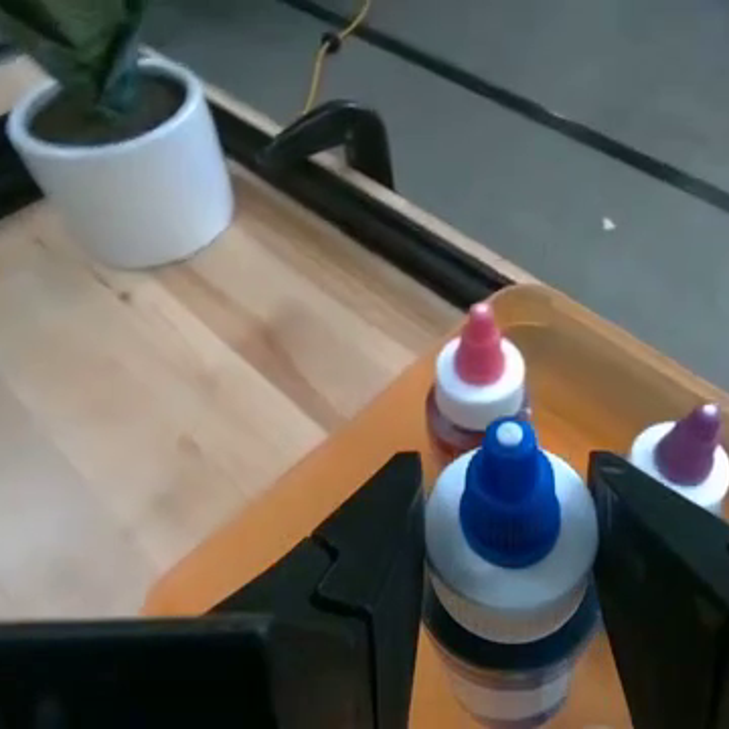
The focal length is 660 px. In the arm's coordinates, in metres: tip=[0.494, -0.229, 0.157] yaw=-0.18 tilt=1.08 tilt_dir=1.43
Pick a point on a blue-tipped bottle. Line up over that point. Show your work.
Blue-tipped bottle: at (511, 529)
Spot straight below the gripper: (508, 713)
Gap right in the image ≈ 0.000 m
Gap up in the image ≈ -0.016 m (measured parallel to the ground, though from here the point appears above the landing spot)
Image right, in the arm's axes = (cos(yaw), sin(yaw)) = (cos(-0.18), sin(-0.18)) = (0.984, -0.179)
Image up, in the arm's axes = (-sin(yaw), cos(yaw)) = (0.179, 0.984)
Move = gap right * image right + gap up * image up = 0.000 * (0.984, -0.179) + (-0.016) * (0.179, 0.984) = (-0.003, -0.016) m
Goal = tip + move = (0.494, -0.229) + (-0.003, -0.016) = (0.491, -0.245) m
Length of the move = sqrt((-0.003)^2 + (-0.016)^2) = 0.016 m
Lined up already (within 0.02 m)? 0.016 < 0.02, so yes
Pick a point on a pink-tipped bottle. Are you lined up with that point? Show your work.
Pink-tipped bottle: at (480, 371)
Spot straight below the gripper: (508, 713)
Gap right in the image ≈ -0.004 m
Gap up in the image ≈ 0.065 m
Image right, in the arm's axes = (cos(yaw), sin(yaw)) = (cos(-0.18), sin(-0.18)) = (0.984, -0.179)
Image up, in the arm's axes = (-sin(yaw), cos(yaw)) = (0.179, 0.984)
Move = gap right * image right + gap up * image up = -0.004 * (0.984, -0.179) + 0.065 * (0.179, 0.984) = (0.008, 0.065) m
Goal = tip + move = (0.494, -0.229) + (0.008, 0.065) = (0.502, -0.164) m
Length of the move = sqrt(0.008^2 + 0.065^2) = 0.065 m
Lined up (within 0.02 m)? 0.065 >= 0.02, so no
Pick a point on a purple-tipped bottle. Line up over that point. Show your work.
Purple-tipped bottle: at (677, 454)
Spot straight below the gripper: (508, 713)
Gap right in the image ≈ 0.046 m
Gap up in the image ≈ 0.037 m
Image right, in the arm's axes = (cos(yaw), sin(yaw)) = (cos(-0.18), sin(-0.18)) = (0.984, -0.179)
Image up, in the arm's axes = (-sin(yaw), cos(yaw)) = (0.179, 0.984)
Move = gap right * image right + gap up * image up = 0.046 * (0.984, -0.179) + 0.037 * (0.179, 0.984) = (0.052, 0.028) m
Goal = tip + move = (0.494, -0.229) + (0.052, 0.028) = (0.546, -0.201) m
Length of the move = sqrt(0.052^2 + 0.028^2) = 0.059 m
Lined up already (within 0.02 m)? 0.059 >= 0.02, so no
